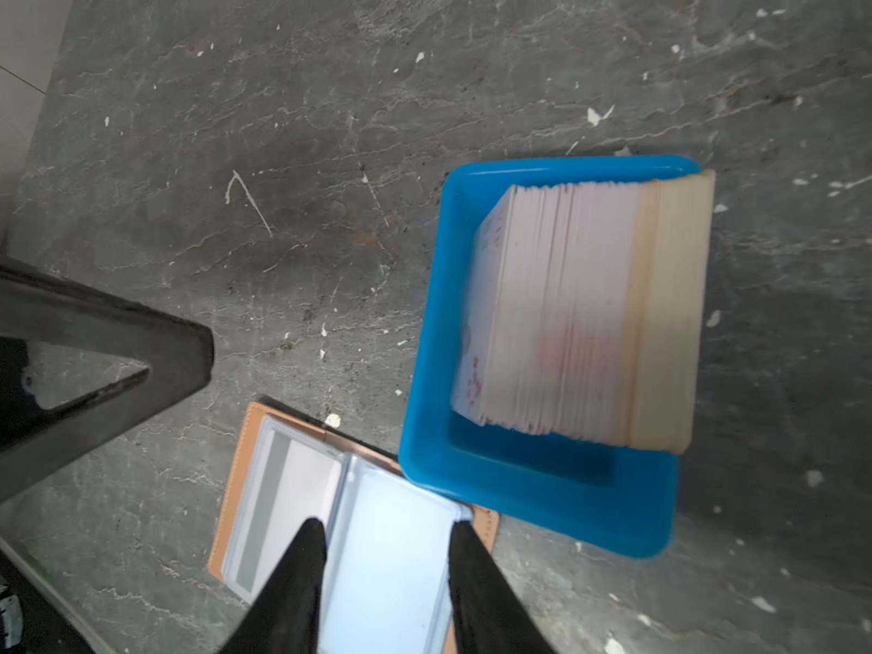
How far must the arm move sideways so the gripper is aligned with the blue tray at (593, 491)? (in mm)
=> 85 millimeters to the right or so.
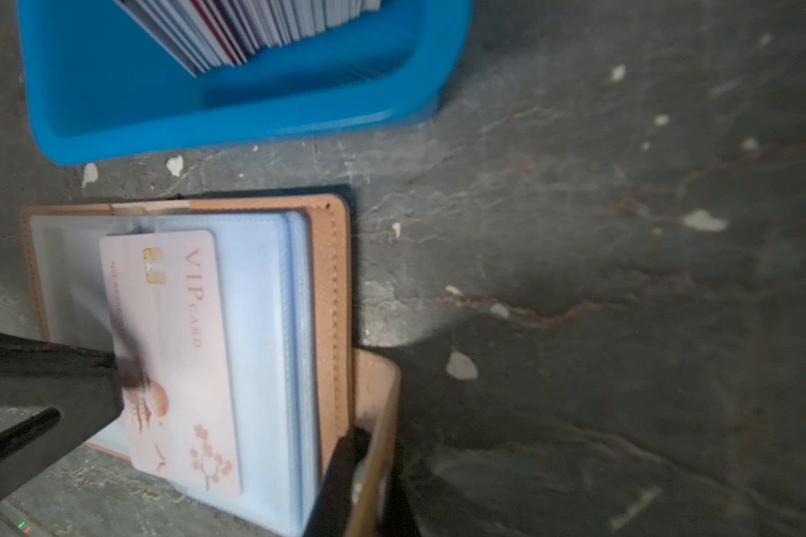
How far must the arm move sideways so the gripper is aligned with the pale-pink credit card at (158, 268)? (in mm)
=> 70 millimeters to the left or so.
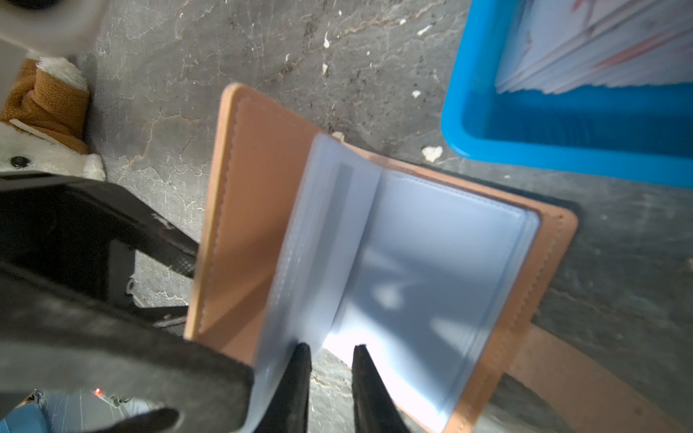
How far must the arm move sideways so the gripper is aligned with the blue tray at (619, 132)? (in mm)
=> 94 millimeters to the right or so.
